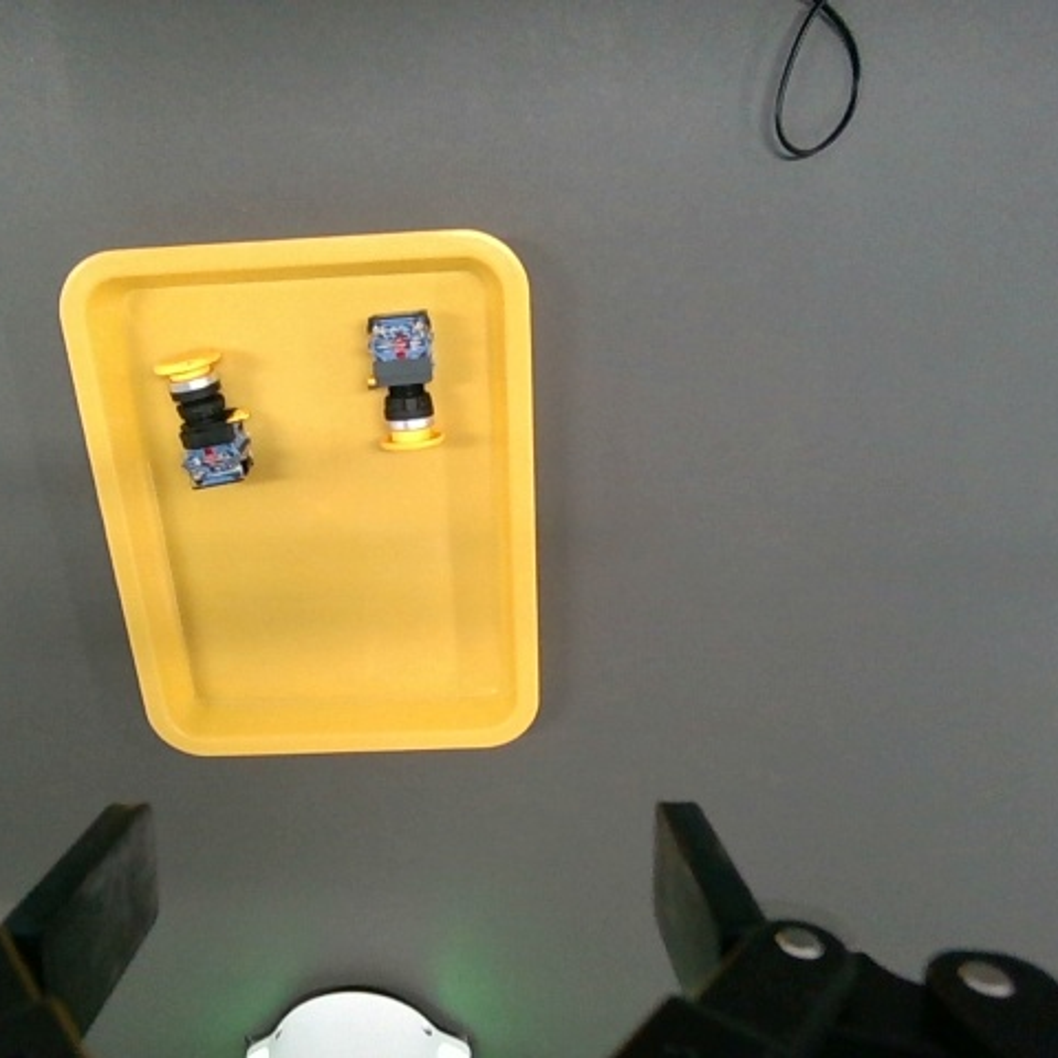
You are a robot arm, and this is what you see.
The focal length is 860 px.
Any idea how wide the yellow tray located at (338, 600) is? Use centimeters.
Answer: 26.5 centimeters
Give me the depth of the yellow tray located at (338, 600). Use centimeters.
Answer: 57.6 centimeters
